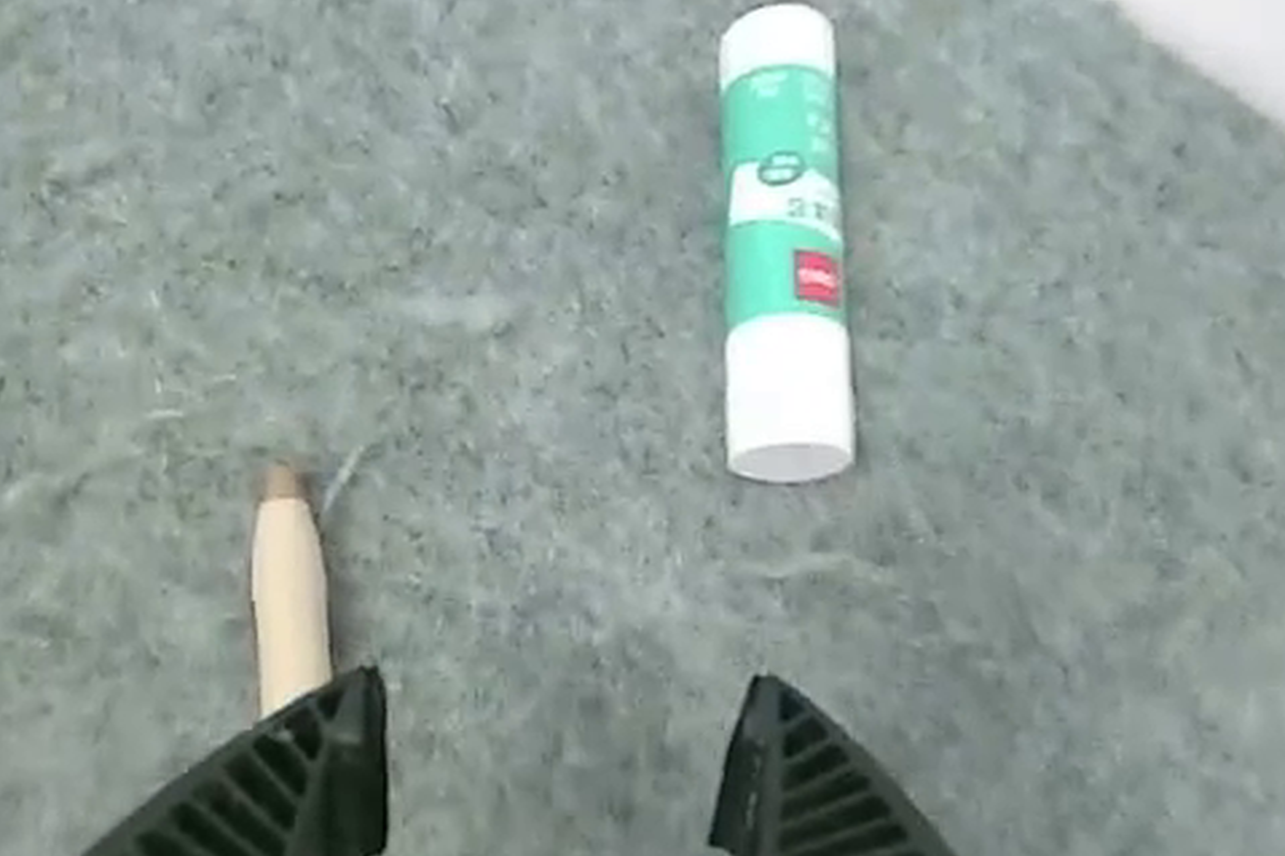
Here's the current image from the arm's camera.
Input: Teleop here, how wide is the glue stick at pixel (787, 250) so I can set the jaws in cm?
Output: 2.0cm
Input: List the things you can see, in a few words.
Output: Glue stick, beige pen or pencil, black gripper fingers
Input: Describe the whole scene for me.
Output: Two black ribbed gripper fingers reach in from the bottom over a mottled grey-green surface. A white and green glue stick lies to the right, and a beige pen-like object with a brownish tip lies to the left, partly hidden by a finger. Part of something white shows in the top right corner.
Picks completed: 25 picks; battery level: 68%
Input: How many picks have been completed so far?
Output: 25 picks have been completed so far.
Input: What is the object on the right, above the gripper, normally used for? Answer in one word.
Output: Gluing
